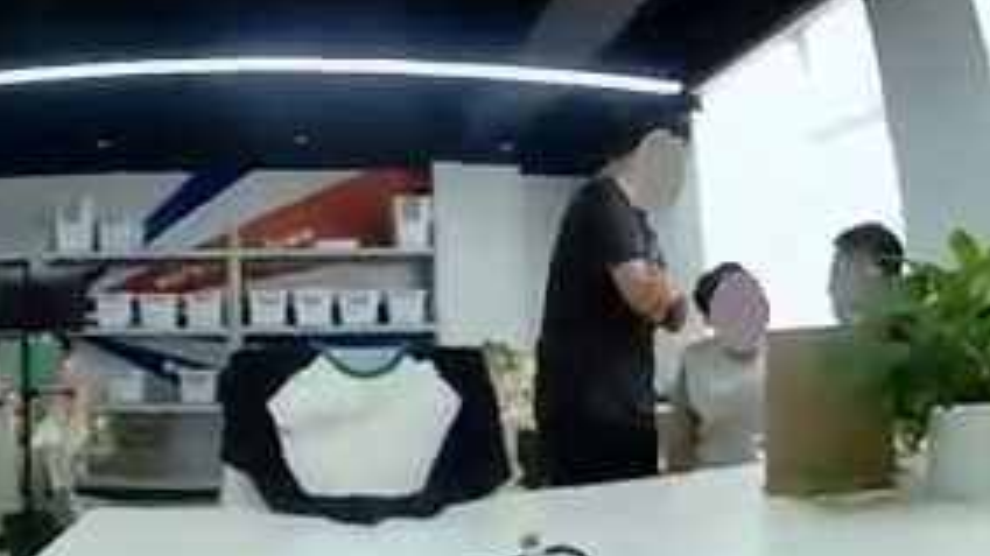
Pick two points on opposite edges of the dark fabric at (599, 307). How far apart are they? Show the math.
Real size ≈ 61.2 cm
Endpoints: (591, 425), (608, 181)
Apparent size = √((608 − 591)² + (425 − 181)²) = 245 px
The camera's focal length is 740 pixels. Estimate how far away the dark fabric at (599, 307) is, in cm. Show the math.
Depth = focal length × real size ÷ apparent size = 740 × 61.2 ÷ 245 = 184.8 cm
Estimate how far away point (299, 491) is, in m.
1.105
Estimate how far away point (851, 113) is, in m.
3.011
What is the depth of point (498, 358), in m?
3.313
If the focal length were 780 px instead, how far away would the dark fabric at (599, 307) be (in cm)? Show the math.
Depth = focal length × real size ÷ apparent size = 780 × 61.2 ÷ 245 = 194.8 cm
